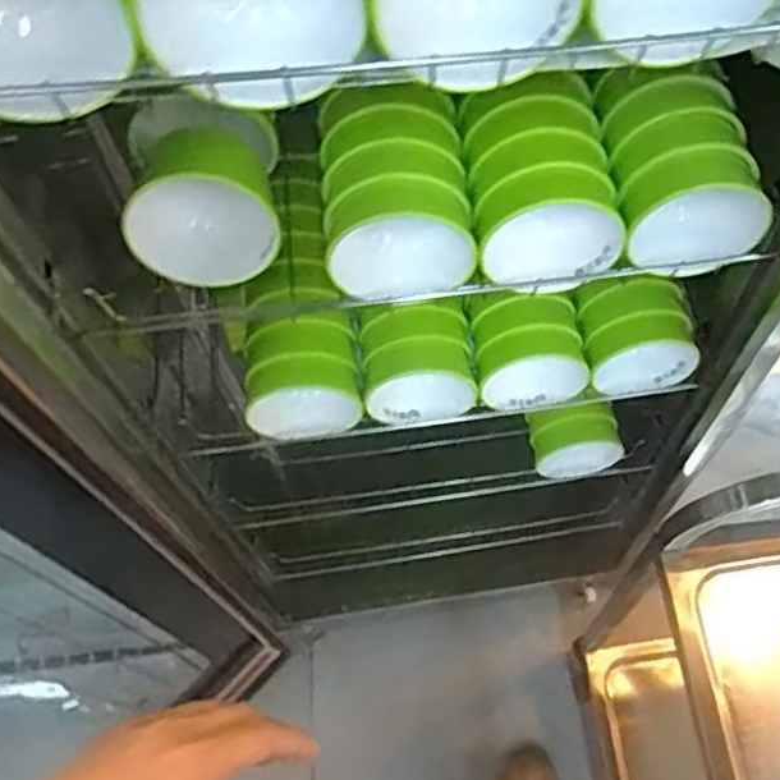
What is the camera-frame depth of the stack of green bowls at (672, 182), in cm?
66.5
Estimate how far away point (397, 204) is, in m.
0.612
